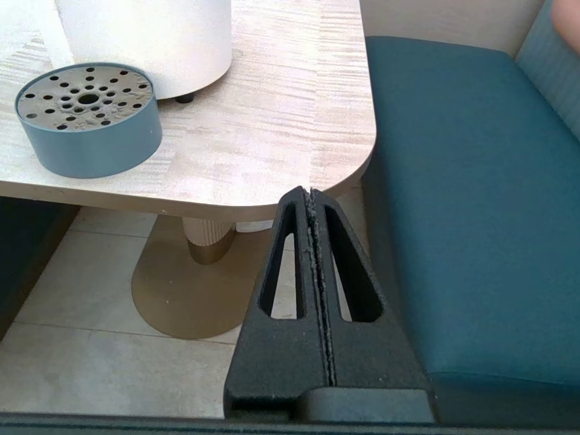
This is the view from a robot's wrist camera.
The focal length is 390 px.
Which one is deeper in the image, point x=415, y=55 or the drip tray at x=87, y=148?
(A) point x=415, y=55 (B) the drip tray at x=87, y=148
A
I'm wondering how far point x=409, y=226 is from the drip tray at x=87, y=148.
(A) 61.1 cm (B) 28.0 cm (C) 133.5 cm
A
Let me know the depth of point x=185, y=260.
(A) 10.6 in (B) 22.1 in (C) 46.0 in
C
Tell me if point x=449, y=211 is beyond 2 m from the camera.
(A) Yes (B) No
B
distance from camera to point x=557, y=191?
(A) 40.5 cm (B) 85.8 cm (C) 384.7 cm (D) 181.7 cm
B
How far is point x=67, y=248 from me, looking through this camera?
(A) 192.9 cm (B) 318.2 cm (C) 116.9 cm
C
